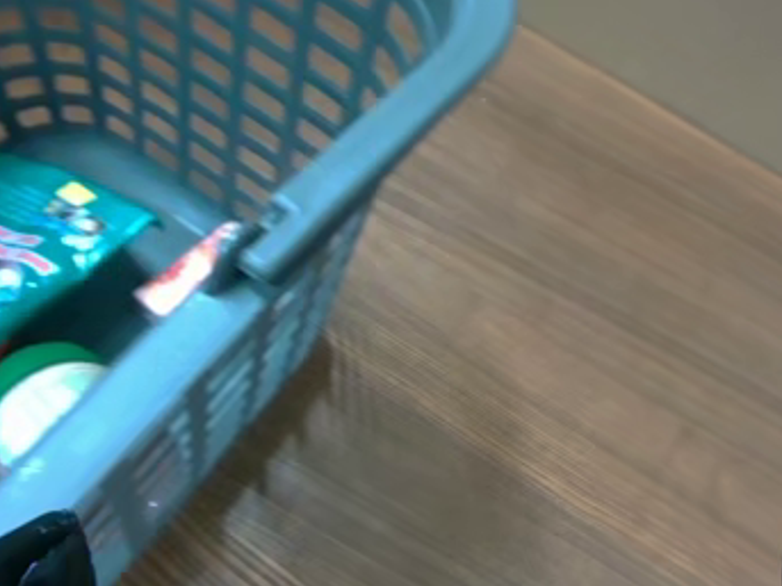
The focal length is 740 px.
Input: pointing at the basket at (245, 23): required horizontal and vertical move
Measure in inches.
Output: To line the gripper up with the basket, it should move 3.8 inches to the left and 1.3 inches up.
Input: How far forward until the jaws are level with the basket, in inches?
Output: In the pointing direction, the distance still to close between the jaws and the basket is 11.5 inches.
